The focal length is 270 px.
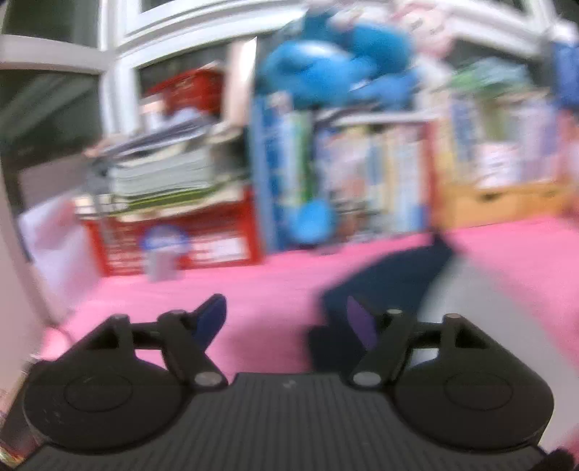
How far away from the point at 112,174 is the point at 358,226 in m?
0.457

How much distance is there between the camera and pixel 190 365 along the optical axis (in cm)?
6.4

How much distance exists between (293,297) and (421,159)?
35.6 centimetres

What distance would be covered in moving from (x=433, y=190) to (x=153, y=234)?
21.30 inches

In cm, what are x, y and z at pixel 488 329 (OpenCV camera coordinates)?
(17.0, 8.2, 17.3)

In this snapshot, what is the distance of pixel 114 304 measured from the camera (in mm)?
382

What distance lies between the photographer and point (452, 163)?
1.630 feet

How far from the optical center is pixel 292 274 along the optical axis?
1.380 ft

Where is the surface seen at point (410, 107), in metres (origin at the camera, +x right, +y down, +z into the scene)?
(0.240, -0.250, 0.455)

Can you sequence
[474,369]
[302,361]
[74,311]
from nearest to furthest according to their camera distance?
[474,369] → [302,361] → [74,311]

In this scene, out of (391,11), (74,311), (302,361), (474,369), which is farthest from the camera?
(391,11)

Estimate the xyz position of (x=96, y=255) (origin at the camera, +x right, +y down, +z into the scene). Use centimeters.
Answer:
(-39.8, 4.4, 45.3)

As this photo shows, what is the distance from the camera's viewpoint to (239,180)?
42.3cm

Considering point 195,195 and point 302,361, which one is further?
point 195,195

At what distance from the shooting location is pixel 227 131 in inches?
15.92

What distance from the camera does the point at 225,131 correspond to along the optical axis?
15.90 inches

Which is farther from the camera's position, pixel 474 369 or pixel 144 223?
pixel 144 223

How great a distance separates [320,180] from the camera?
18.40 inches

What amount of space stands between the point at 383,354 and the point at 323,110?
0.436 metres

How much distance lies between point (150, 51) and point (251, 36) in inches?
10.73

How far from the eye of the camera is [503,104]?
425mm

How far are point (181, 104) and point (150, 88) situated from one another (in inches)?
11.74

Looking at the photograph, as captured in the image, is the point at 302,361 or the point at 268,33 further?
the point at 268,33
